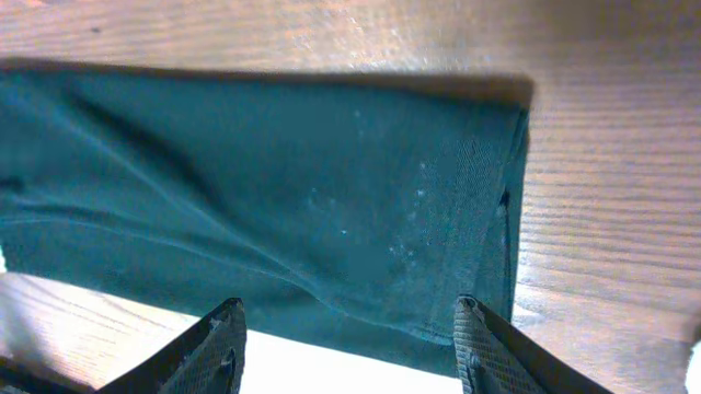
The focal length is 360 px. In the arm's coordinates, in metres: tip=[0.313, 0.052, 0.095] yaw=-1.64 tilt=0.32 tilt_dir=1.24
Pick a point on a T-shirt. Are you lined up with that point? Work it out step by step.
T-shirt: pixel (274, 187)
Going straight down, the gripper lands at: (406, 201)
Error right in the picture ≈ -0.078 m
Error up in the picture ≈ -0.002 m
Picture right, in the arm's axes = (cos(yaw), sin(yaw)) = (cos(-1.64), sin(-1.64)) = (-0.069, -0.998)
Picture up, in the arm's axes = (-sin(yaw), cos(yaw)) = (0.998, -0.069)
Move = error right × picture right + error up × picture up = -0.078 × (-0.069, -0.998) + (-0.002) × (0.998, -0.069) = (0.003, 0.078) m
Target = tip + move = (0.313, 0.052) + (0.003, 0.078) = (0.316, 0.130) m
Length of the move = √(0.003² + 0.078²) = 0.078 m
Lined up (within 0.02 m)? 0.078 ≥ 0.02, so no
